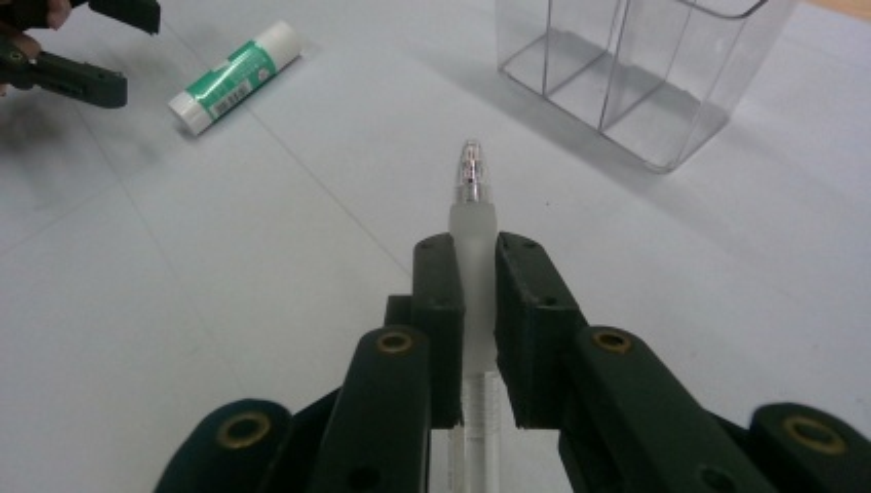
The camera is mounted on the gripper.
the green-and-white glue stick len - 97 mm
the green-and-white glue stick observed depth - 289 mm
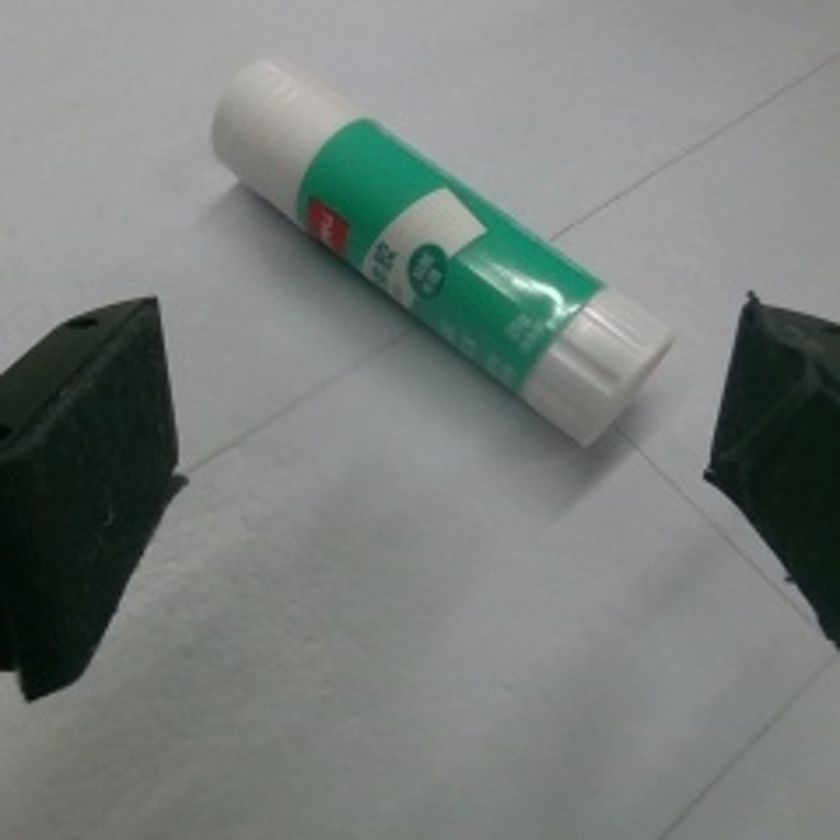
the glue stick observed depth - 131 mm
